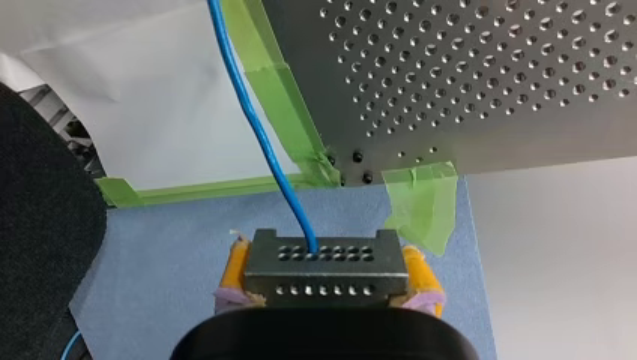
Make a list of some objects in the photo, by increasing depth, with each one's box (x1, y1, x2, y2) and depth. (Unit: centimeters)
1. perforated metal panel: [264, 0, 637, 184]; 36.3 cm
2. green tape: [222, 0, 340, 186]; 40.7 cm
3. white paper sheet: [0, 0, 270, 190]; 45.1 cm
4. green tape: [382, 162, 458, 256]; 46.1 cm
5. black fabric object: [0, 84, 107, 360]; 53.2 cm
6. green tape: [96, 174, 314, 207]; 60.6 cm

